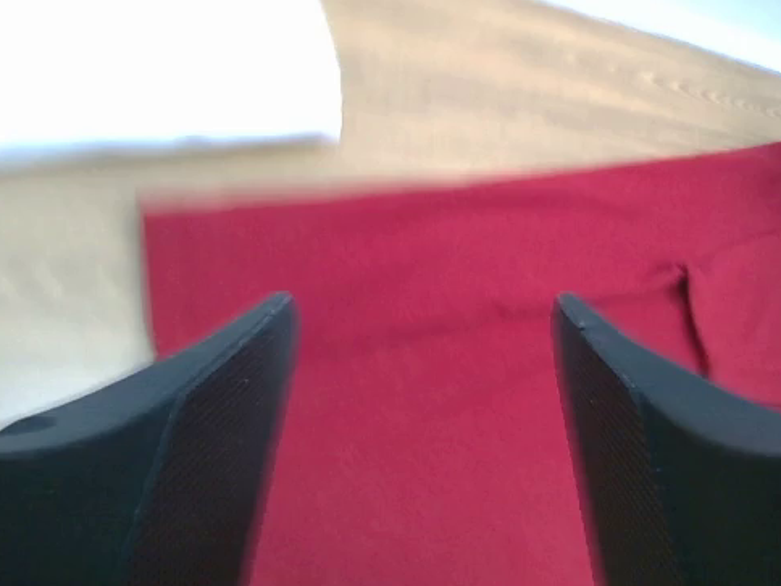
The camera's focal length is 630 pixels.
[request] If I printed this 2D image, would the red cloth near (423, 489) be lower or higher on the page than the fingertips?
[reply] Lower.
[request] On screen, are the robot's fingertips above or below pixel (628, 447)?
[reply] Above.
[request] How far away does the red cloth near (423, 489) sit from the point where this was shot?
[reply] Around 35.4 centimeters.
